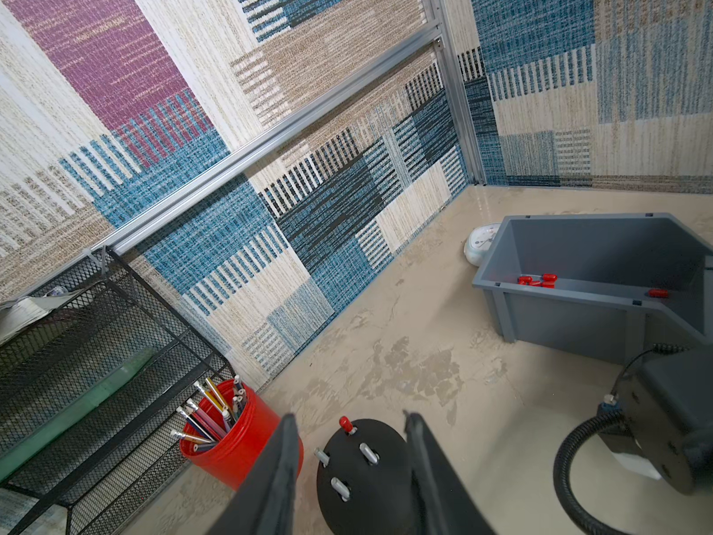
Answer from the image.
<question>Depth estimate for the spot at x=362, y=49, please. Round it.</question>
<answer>24 inches</answer>
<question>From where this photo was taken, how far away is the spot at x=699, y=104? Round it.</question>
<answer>19 inches</answer>
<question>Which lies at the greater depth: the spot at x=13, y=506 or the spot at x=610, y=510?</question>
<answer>the spot at x=13, y=506</answer>
